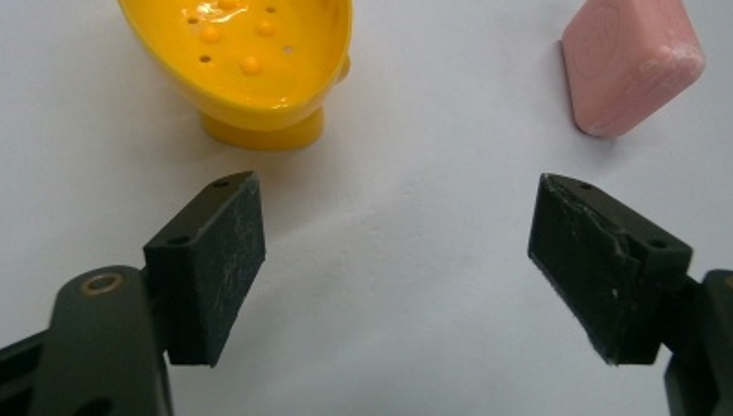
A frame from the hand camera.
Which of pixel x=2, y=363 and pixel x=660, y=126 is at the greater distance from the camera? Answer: pixel x=660, y=126
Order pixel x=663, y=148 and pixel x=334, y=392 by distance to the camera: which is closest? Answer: pixel x=334, y=392
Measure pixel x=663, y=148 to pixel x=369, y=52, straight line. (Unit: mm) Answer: roughly 169 millimeters
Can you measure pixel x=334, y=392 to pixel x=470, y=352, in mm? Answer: roughly 51 millimeters
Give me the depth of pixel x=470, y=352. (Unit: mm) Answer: roughly 145 millimeters
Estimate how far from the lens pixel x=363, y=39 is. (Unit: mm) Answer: roughly 205 millimeters
